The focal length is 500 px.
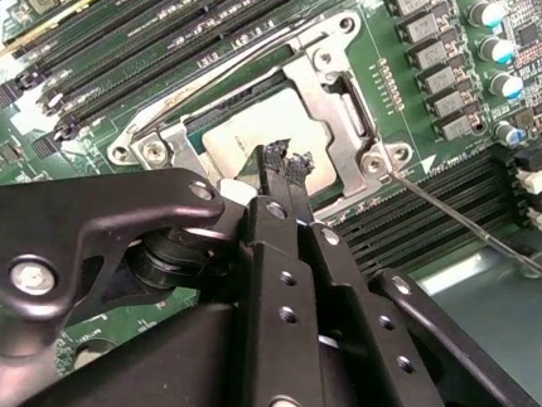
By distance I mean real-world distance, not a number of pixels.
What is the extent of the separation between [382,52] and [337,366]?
4.96 inches

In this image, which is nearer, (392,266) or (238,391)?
(238,391)

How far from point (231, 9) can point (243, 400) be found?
13.6cm

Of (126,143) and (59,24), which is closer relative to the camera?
(59,24)

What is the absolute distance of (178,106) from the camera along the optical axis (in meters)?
0.176

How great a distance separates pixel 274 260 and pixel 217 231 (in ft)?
0.067

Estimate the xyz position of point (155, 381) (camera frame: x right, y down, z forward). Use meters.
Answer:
(-0.016, 0.025, 0.070)

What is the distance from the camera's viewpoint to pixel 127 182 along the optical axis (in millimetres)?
104

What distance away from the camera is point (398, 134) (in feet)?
0.648

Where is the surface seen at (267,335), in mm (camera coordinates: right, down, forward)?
(-1, 21, 79)

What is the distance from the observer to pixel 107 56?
0.167 metres

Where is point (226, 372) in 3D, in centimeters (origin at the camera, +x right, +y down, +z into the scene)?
(-0.7, 2.6, 7.8)

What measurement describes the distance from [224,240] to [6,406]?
0.062 meters

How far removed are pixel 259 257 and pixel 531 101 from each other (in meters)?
0.152

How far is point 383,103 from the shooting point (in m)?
0.191

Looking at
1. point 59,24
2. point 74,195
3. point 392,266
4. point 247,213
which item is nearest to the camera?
point 74,195

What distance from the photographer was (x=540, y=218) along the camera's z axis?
0.675 feet

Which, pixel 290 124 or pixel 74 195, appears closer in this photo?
pixel 74 195

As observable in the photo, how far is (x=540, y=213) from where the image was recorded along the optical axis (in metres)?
0.206

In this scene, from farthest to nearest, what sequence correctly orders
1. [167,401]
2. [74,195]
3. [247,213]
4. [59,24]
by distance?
[59,24], [247,213], [74,195], [167,401]

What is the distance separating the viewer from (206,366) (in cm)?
7.8

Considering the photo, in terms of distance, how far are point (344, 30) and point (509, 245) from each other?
0.123 meters

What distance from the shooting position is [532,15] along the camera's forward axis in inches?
7.29
